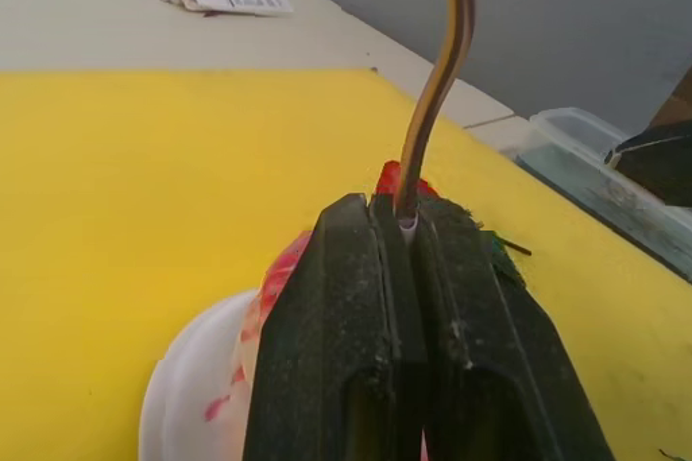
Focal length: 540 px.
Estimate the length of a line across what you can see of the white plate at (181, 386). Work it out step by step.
True size ≈ 2.3 cm
Endpoints: (148, 382), (224, 393)
Size in the image = √((224 − 148)² + (393 − 382)²) = 77 px
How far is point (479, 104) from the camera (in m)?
0.652
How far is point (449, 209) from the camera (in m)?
0.081
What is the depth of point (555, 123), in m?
0.517
